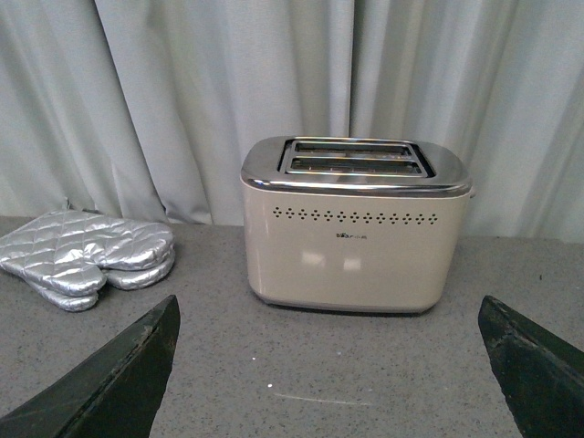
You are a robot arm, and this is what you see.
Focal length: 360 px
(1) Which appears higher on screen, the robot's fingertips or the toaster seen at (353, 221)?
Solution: the toaster seen at (353, 221)
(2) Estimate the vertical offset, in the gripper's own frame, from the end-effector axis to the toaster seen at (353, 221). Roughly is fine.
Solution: 12 cm down
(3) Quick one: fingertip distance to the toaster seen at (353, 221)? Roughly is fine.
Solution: 29 cm
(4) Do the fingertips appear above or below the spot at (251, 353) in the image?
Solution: above
